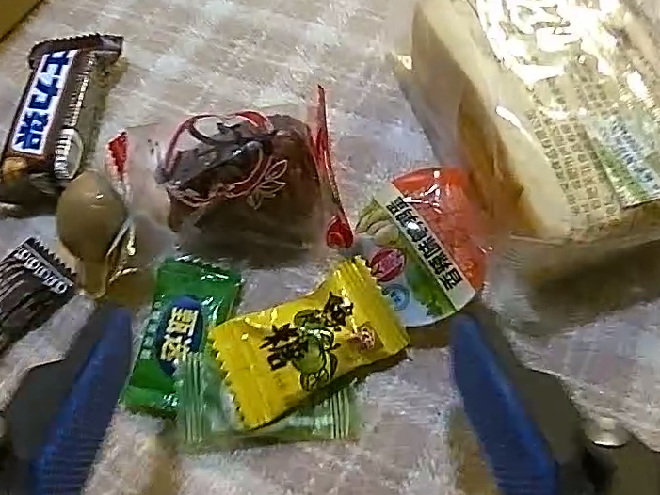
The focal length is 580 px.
### Would turning the camera left reduce the error in centring the small thin packet at <19, 295>?
(a) yes
(b) no
a

### In standard image pixel coordinates, would the check x(the small thin packet at <19, 295>) > x(the green packet at <197, 295>) pass?
(a) no
(b) yes
a

